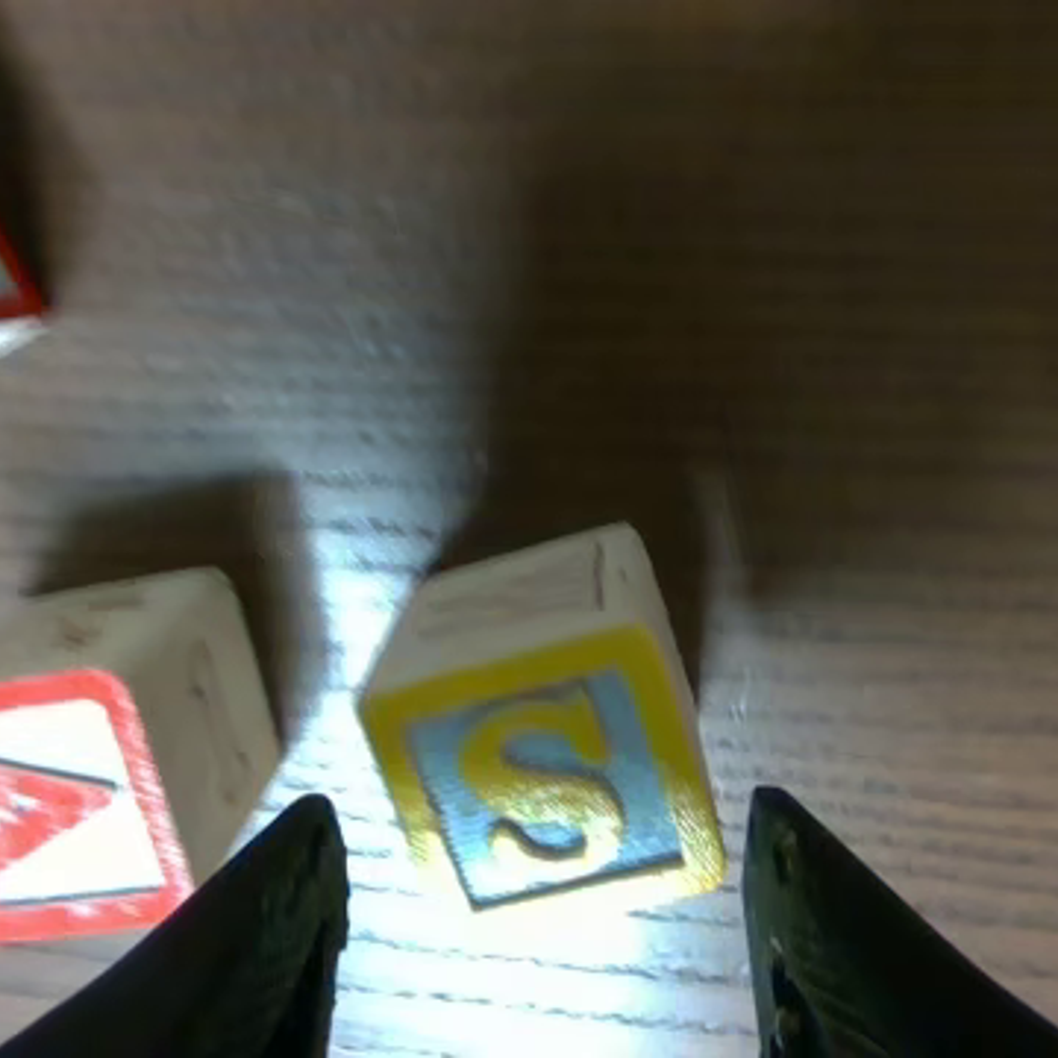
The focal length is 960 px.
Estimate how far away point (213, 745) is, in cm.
10.8
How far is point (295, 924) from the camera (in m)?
0.078
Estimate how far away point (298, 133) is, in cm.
10.6
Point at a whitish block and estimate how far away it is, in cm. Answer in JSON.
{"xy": [524, 709], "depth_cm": 9.0}
